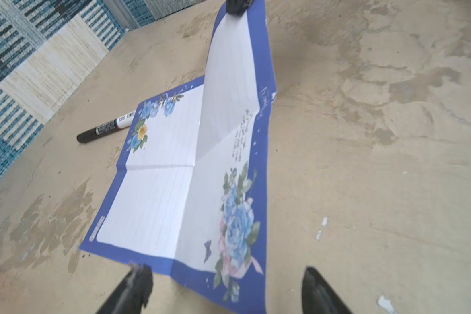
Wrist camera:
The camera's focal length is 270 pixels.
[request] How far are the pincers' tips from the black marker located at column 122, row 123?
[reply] 31.9 cm
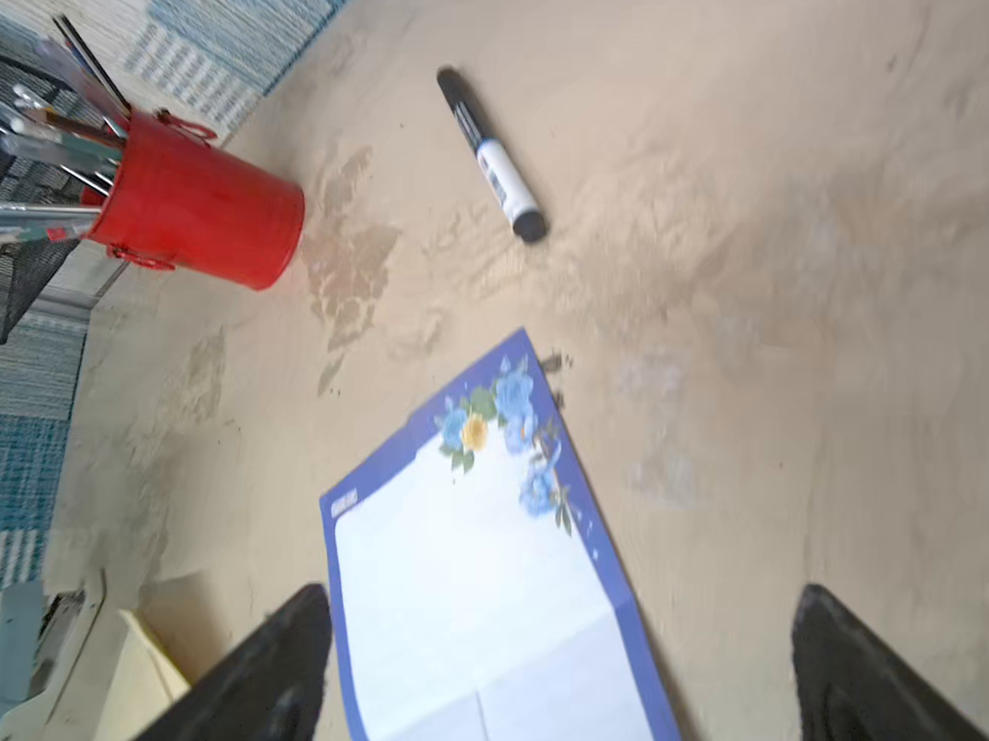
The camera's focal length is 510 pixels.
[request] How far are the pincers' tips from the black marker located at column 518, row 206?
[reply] 19.8 cm
